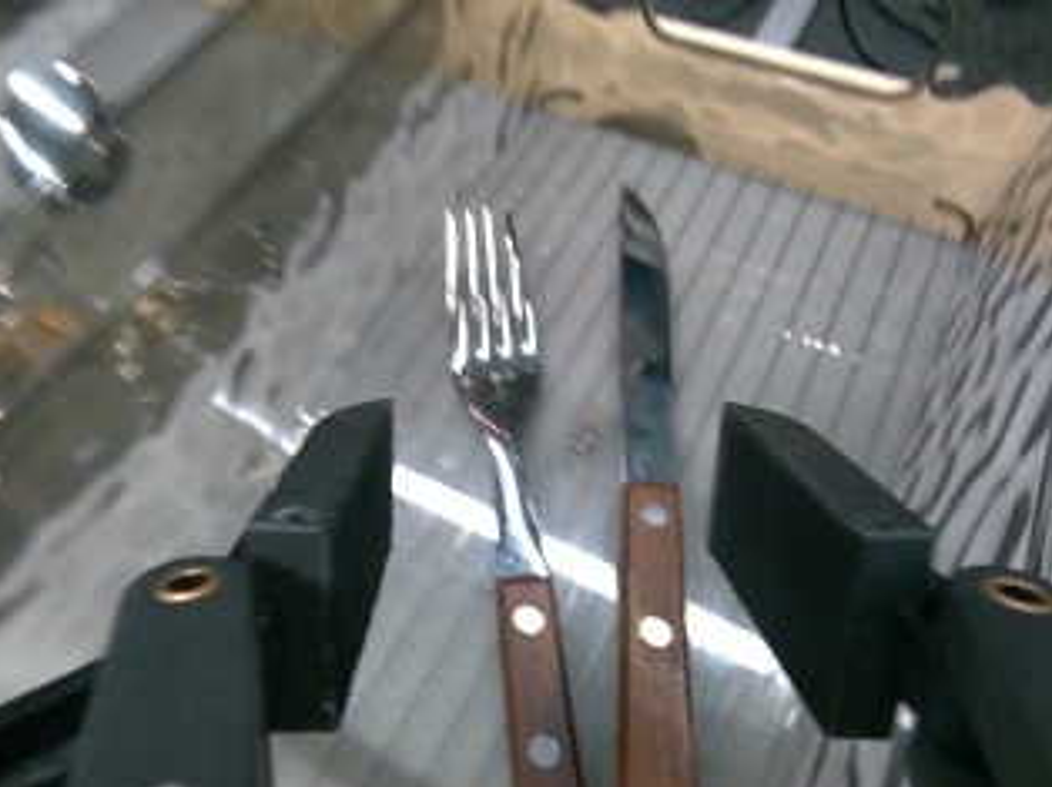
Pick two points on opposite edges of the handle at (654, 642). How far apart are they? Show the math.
True size ~ 1.3 cm
Endpoints: (624, 642), (685, 642)
Size in the image = 685 - 624 = 61 px
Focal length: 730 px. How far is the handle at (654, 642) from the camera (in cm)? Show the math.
Depth = focal length * true size / size in the image = 730 * 1.3 / 61 = 15.6 cm
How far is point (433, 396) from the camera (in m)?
0.20
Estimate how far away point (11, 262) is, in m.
0.15
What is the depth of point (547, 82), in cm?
25.7
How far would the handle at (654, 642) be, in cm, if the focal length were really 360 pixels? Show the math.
Depth = focal length * true size / size in the image = 360 * 1.3 / 61 = 7.7 cm
